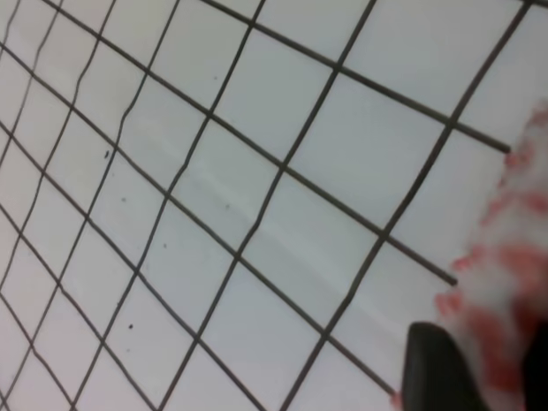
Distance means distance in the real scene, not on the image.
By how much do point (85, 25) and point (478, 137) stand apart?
0.210 metres

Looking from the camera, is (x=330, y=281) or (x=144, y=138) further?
(x=144, y=138)

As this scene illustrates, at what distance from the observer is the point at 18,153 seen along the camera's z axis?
31.0cm

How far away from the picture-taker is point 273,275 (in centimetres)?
19.6

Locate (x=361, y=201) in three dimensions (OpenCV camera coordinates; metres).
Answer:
(0.029, -0.001, 0.178)

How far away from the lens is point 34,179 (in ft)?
0.974

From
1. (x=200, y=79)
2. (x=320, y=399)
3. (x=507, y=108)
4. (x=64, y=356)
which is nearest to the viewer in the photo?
(x=507, y=108)

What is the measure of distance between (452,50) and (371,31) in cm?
2.9

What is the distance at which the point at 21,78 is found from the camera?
0.313 meters

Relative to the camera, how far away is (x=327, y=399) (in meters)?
0.180

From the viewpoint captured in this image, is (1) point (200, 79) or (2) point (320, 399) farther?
(1) point (200, 79)

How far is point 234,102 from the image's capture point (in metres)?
0.215

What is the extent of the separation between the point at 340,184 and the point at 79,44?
0.174 meters

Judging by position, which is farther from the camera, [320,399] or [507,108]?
[320,399]

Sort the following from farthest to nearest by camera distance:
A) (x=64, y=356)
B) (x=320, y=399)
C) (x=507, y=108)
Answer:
(x=64, y=356) > (x=320, y=399) > (x=507, y=108)

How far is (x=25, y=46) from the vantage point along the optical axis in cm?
31.3

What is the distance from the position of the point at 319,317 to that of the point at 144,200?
10.3 centimetres

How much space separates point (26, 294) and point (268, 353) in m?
0.165

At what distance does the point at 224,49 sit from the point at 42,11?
14.5 centimetres

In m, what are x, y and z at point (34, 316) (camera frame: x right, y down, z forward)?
(-0.128, 0.060, 0.286)

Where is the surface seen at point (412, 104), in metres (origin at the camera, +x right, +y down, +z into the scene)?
(0.043, -0.031, 0.171)

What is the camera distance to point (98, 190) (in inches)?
10.30

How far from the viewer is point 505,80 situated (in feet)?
0.510
